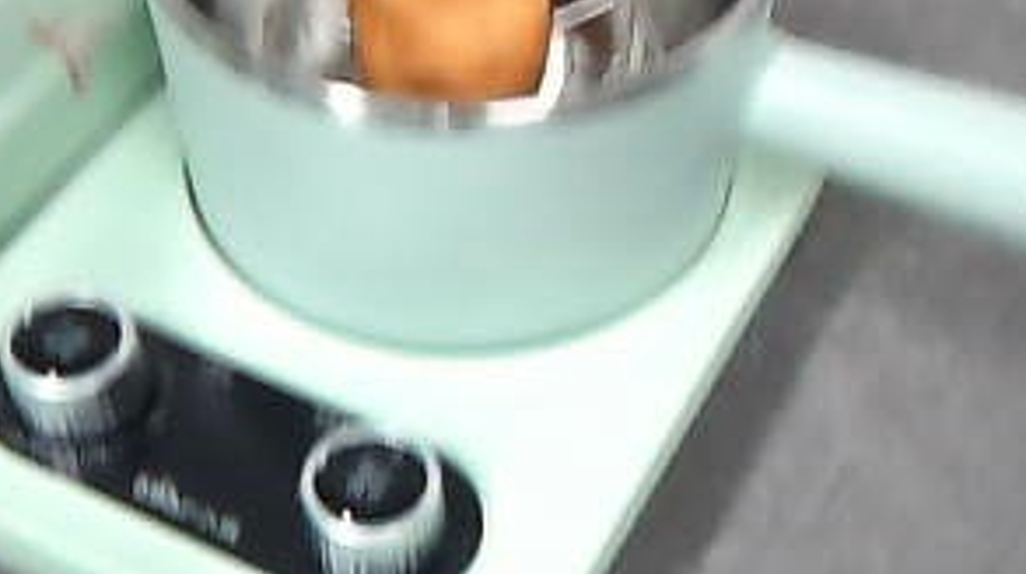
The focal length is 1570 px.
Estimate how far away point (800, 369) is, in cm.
47.5
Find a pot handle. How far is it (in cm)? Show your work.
Pixel: (985, 159)
Edges: (900, 206), (937, 78)
Span in the image = √((937 − 900)² + (206 − 78)²) = 133 px
Actual span ≈ 3.1 cm
Depth = focal length × actual span ÷ span in the image = 1570 × 3.1 ÷ 133 = 36.6 cm
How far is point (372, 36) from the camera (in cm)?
38.2
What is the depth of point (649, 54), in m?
0.430
